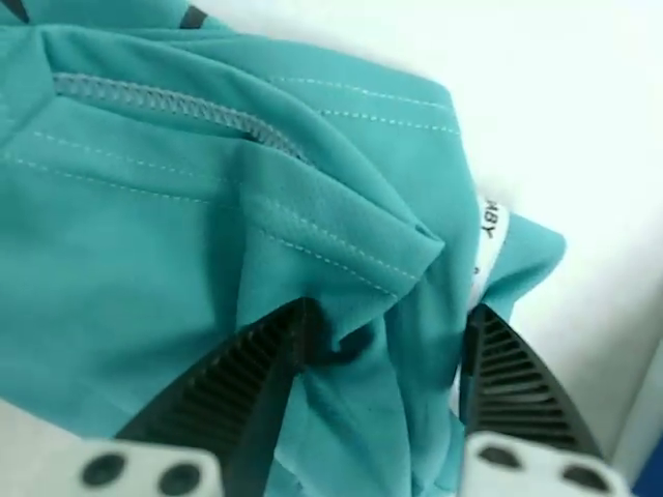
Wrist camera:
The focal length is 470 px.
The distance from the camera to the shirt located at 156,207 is 12.5 cm.
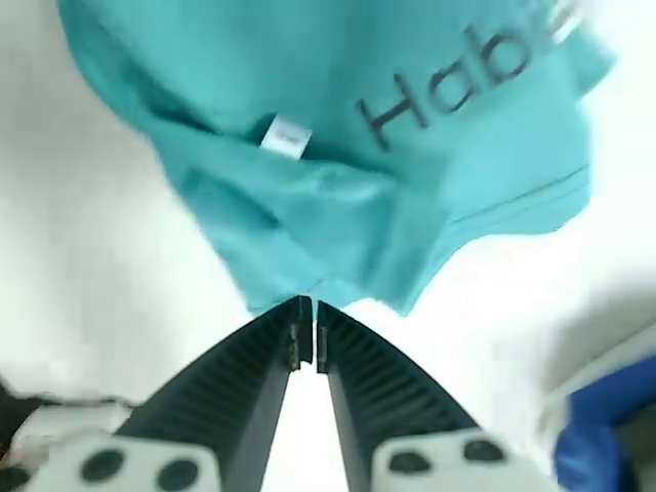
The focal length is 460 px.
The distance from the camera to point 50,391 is 23.9 cm.
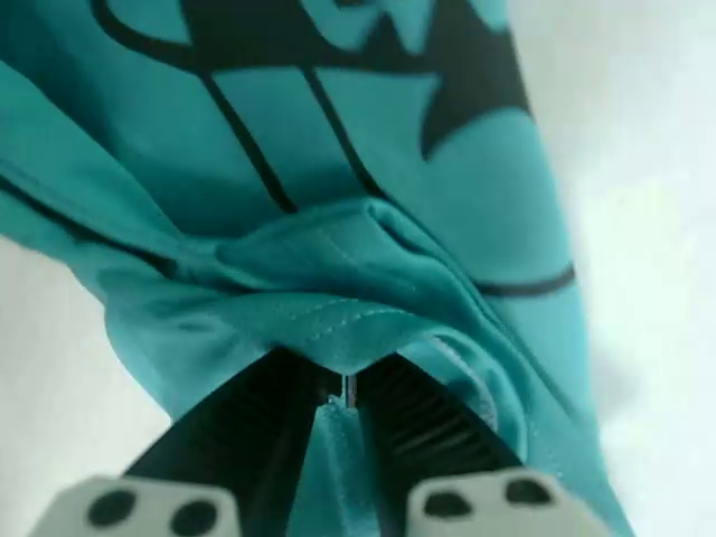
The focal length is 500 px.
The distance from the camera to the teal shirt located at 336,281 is 12.3 cm.
